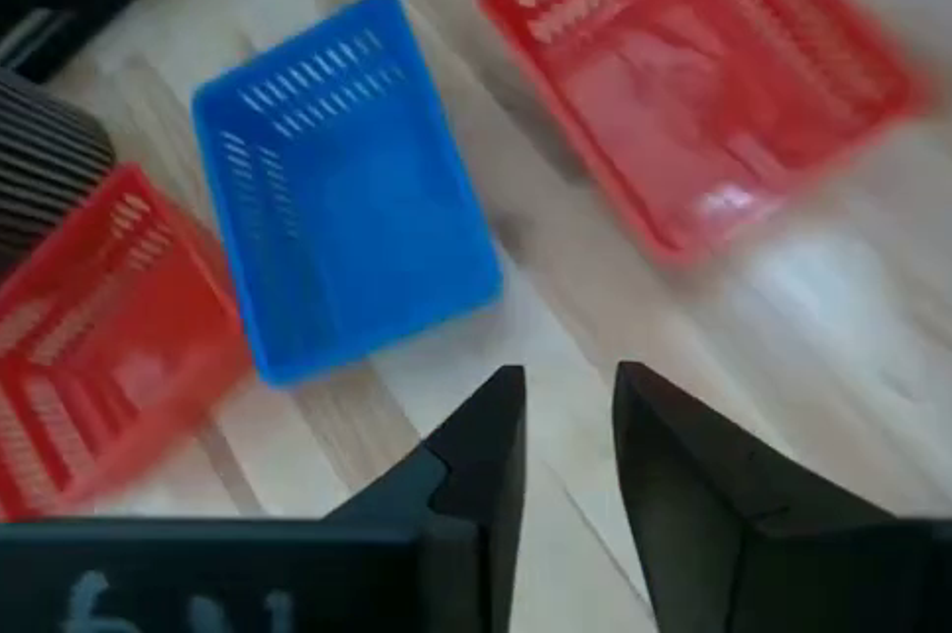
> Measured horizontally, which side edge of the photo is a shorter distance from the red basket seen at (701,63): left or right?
Right.
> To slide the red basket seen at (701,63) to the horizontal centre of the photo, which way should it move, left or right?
Left.
